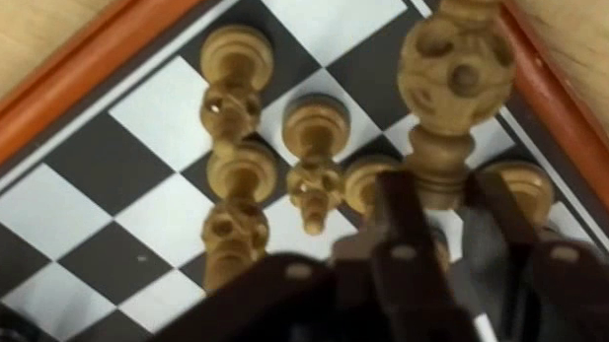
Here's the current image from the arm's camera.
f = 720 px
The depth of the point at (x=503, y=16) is 28 cm.
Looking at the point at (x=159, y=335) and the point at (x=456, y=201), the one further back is the point at (x=456, y=201).
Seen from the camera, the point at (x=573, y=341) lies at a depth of 10 cm.
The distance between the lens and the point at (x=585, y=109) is 30 cm.
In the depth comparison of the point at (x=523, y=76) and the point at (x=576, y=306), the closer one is the point at (x=576, y=306).
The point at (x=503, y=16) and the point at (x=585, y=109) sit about 6 cm from each other.
